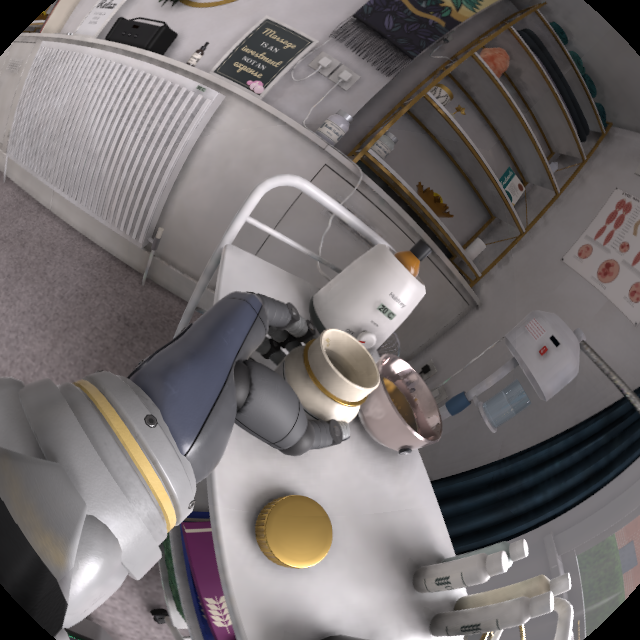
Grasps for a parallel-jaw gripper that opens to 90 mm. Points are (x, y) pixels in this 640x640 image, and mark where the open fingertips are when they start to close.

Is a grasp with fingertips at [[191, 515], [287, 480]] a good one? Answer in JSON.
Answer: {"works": false, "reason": "misses"}

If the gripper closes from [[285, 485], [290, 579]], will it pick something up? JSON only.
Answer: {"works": true}

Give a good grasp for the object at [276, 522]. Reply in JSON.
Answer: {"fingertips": [[287, 485], [297, 579]]}

